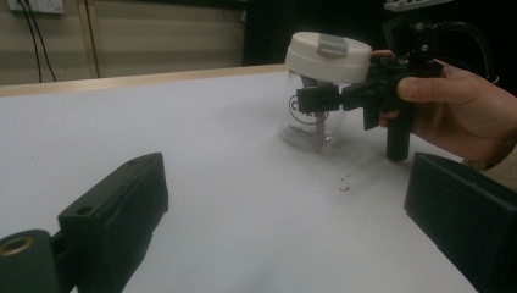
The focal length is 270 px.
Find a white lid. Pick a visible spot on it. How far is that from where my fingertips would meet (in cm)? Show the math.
Where the fingertips would meet: pixel (281, 164), depth ~ 11.4 cm
White lid: pixel (329, 57), depth ~ 23.4 cm
Forward = object depth - fingertip depth = 23.4 - 11.4 = 12.0 cm
Right of the fingertips ~ 5.4 cm
Down from the fingertips ~ -8.6 cm
Distance = sqrt(forward**2 + right**2 + down**2) = sqrt(12.0**2 + 5.4**2 + (-8.6)**2) = 15.7 cm
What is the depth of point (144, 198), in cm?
7.7
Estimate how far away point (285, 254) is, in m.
0.182
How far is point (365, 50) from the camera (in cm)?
23.7
